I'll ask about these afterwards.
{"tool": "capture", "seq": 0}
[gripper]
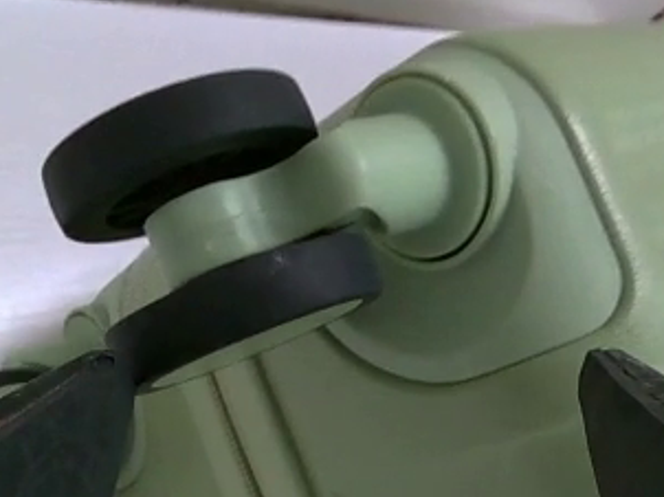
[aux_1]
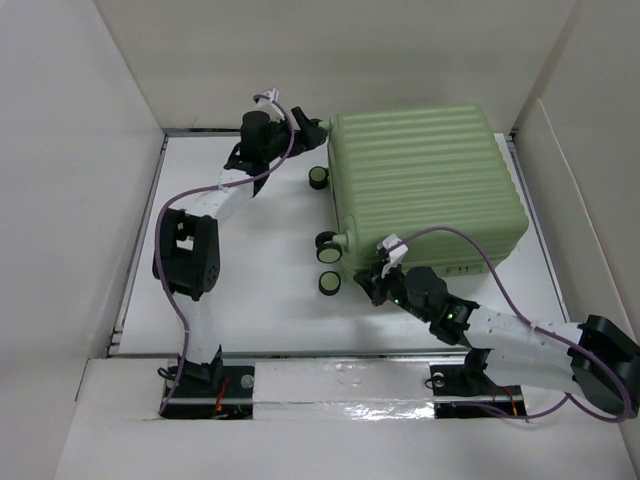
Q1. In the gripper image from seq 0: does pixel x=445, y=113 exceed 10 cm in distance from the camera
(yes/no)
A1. yes

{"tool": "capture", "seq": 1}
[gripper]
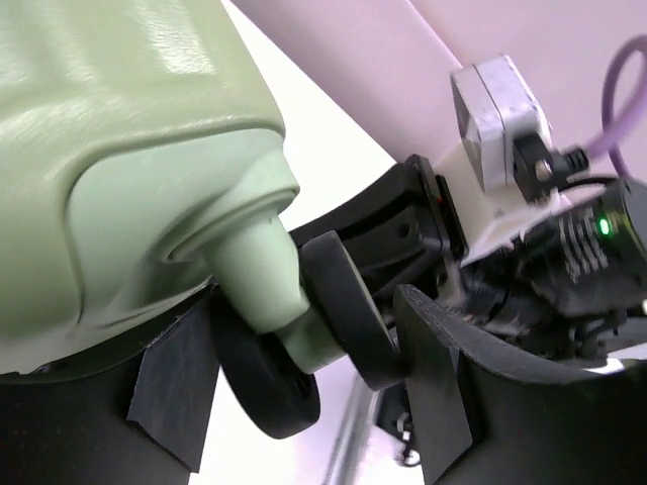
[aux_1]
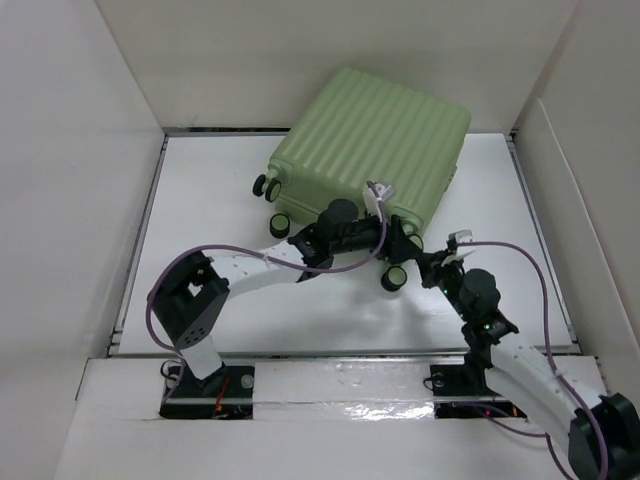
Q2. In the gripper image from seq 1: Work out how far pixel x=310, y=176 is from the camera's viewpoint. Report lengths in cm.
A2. 45.9 cm

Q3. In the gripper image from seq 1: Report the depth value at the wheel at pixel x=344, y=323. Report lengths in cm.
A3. 12.3 cm

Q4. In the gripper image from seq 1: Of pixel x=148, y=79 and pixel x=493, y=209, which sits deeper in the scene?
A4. pixel x=493, y=209

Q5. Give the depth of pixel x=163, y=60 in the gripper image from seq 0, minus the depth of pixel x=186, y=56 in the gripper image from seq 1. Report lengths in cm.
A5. 34.0 cm

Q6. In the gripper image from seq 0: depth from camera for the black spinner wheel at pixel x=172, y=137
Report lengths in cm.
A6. 14.7 cm

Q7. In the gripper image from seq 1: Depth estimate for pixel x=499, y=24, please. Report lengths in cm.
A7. 45.1 cm

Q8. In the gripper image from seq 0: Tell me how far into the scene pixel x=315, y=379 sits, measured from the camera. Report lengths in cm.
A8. 21.6 cm

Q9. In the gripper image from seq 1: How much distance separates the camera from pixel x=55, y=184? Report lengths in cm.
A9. 7.7 cm

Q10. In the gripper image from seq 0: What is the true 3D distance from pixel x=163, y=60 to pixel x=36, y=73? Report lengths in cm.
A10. 6.7 cm

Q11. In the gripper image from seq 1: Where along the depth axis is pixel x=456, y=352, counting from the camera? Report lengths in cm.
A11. 8.2 cm

